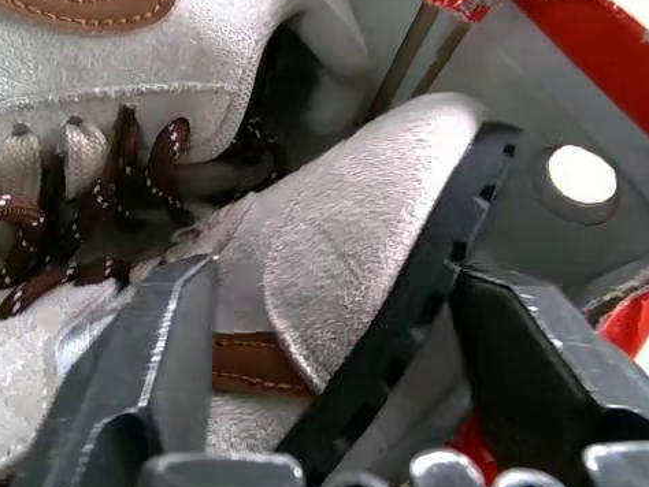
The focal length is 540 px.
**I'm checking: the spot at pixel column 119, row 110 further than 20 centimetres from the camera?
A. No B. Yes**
A.

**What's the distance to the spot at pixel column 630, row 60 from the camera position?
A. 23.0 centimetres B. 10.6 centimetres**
B.

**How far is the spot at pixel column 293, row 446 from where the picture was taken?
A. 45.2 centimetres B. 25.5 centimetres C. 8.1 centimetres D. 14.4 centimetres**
C.

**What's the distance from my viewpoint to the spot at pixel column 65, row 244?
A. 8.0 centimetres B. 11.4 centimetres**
B.

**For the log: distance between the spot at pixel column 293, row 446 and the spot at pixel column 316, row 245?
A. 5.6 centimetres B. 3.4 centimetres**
B.

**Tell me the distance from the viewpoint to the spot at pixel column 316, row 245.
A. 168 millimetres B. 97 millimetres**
B.

